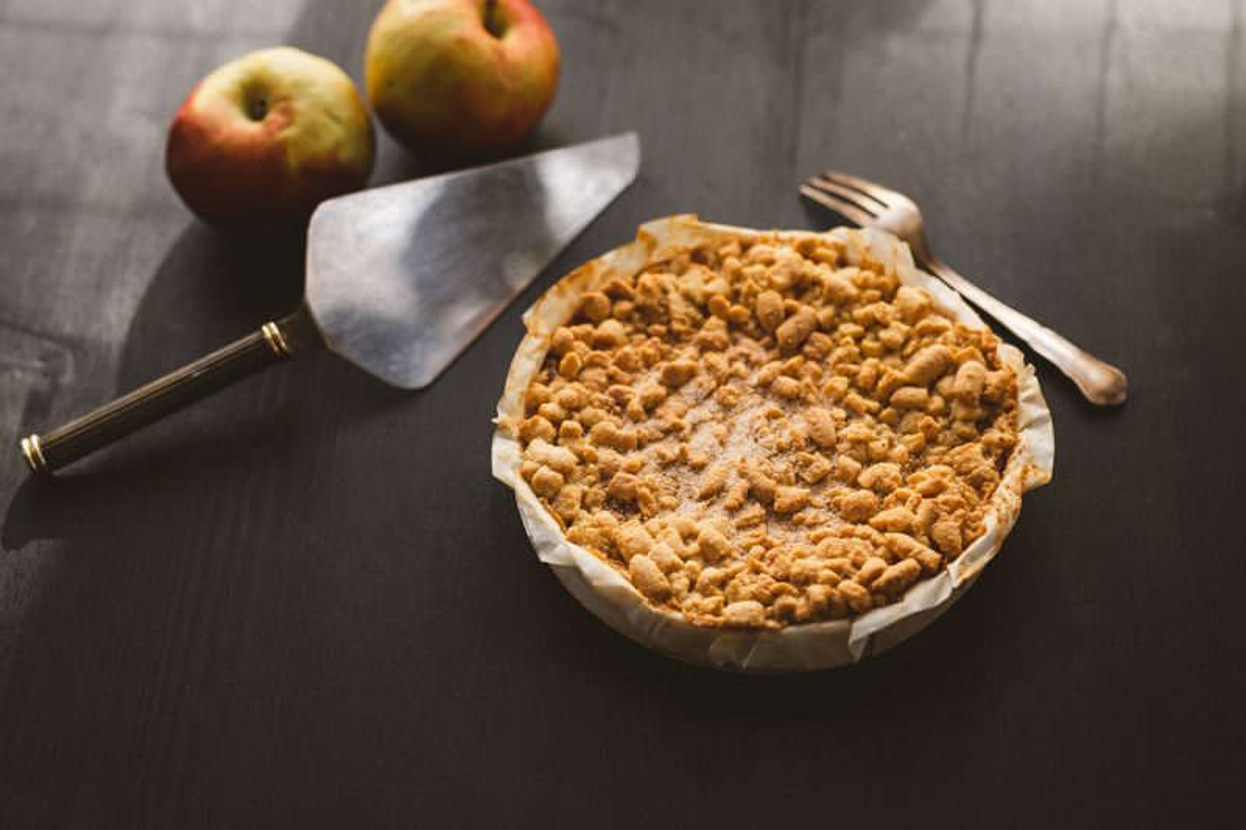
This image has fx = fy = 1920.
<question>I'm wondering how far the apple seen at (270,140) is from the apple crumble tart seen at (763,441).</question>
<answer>about 21.1 centimetres</answer>
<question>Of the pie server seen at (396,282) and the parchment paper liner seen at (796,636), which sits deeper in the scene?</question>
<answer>the pie server</answer>
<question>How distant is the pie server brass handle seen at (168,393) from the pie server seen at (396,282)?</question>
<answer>about 9.0 centimetres</answer>
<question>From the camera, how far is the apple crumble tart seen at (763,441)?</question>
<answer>about 65.0 centimetres</answer>
